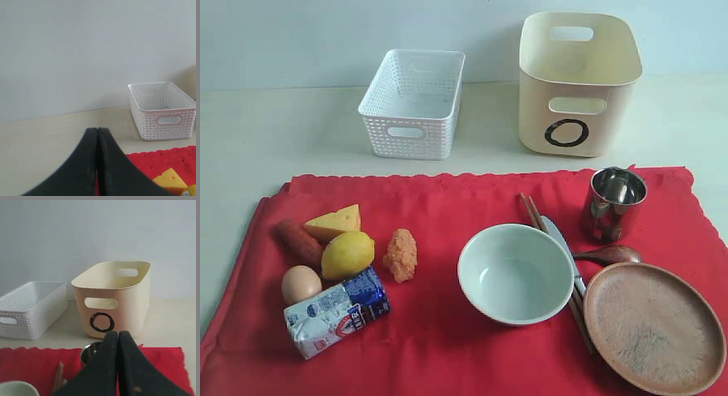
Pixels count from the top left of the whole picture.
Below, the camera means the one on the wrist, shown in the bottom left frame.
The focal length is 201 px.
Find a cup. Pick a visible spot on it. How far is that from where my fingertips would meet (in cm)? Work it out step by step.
Where the fingertips would meet: pixel (119, 346), depth ≈ 12.0 cm
Cup: pixel (90, 353), depth ≈ 35.4 cm
Forward = object depth - fingertip depth = 35.4 - 12.0 = 23.4 cm
Right of the fingertips ≈ -4.9 cm
Down from the fingertips ≈ 7.8 cm
Straight-line distance = √(forward² + right² + down²) = √(23.4² + (-4.9)² + 7.8²) = 25.1 cm
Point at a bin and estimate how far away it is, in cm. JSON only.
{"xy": [113, 296], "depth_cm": 44.4}
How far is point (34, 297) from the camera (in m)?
0.70
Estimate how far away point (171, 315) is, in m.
0.58
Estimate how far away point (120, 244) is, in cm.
64.8
